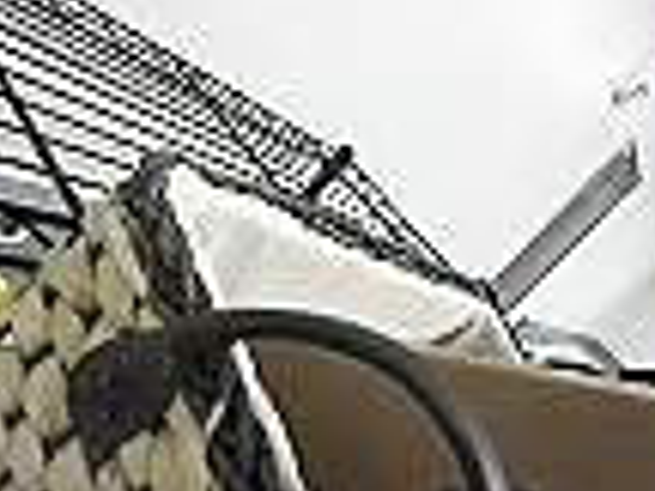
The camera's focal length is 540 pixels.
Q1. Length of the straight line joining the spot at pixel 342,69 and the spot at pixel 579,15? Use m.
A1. Roughly 0.548 meters

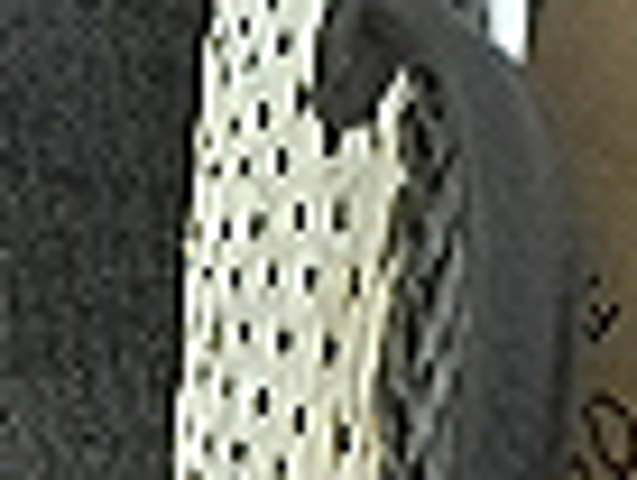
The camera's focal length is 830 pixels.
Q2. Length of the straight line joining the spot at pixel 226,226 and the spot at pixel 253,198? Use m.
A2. Roughly 0.027 meters

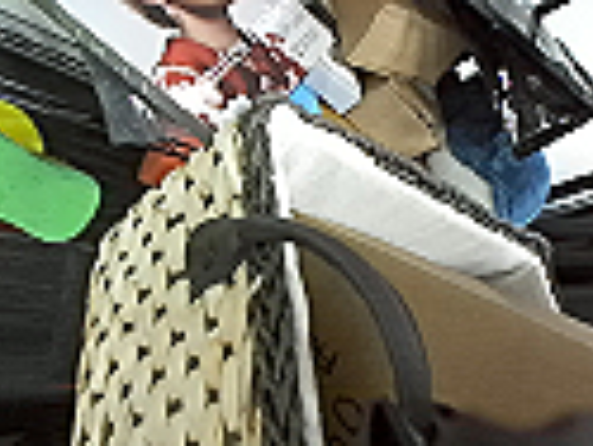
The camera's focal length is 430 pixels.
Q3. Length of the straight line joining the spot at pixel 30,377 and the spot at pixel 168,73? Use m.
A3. Roughly 0.702 meters

